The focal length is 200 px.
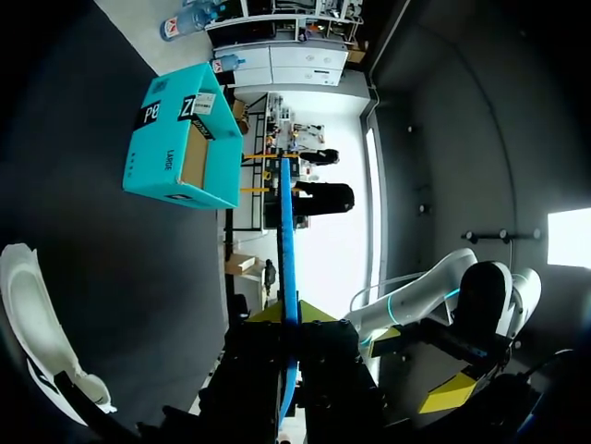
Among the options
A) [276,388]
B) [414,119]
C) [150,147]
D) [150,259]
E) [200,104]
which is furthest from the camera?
[414,119]

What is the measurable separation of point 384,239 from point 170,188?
3.084 meters

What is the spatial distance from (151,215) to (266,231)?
8.698 feet

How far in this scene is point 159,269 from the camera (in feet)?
1.342

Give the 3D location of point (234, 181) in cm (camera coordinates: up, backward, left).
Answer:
(16.3, -67.1, 21.6)

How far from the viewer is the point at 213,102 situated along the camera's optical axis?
0.434 meters

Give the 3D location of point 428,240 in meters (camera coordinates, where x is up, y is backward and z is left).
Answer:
(-0.230, -2.628, -2.202)

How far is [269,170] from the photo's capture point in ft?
9.182

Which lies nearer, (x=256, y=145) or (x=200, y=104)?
(x=200, y=104)

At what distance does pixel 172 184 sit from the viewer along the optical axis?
28.0 cm

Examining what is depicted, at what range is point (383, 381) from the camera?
2.705m

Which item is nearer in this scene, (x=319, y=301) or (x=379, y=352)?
(x=379, y=352)

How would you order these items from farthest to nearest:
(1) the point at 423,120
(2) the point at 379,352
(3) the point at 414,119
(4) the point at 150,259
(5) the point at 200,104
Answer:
(3) the point at 414,119
(1) the point at 423,120
(5) the point at 200,104
(4) the point at 150,259
(2) the point at 379,352

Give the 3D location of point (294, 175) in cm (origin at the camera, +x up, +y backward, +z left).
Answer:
(74.9, -277.6, -0.4)

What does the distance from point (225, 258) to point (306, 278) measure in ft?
4.417

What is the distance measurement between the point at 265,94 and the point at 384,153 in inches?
90.12

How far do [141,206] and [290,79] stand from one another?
3169 millimetres

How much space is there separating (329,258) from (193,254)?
2795mm

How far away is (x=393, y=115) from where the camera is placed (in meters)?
2.940

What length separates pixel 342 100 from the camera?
2.918 m

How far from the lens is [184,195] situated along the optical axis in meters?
0.386

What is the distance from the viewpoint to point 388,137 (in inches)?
116.39

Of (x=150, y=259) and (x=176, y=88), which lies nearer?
(x=176, y=88)
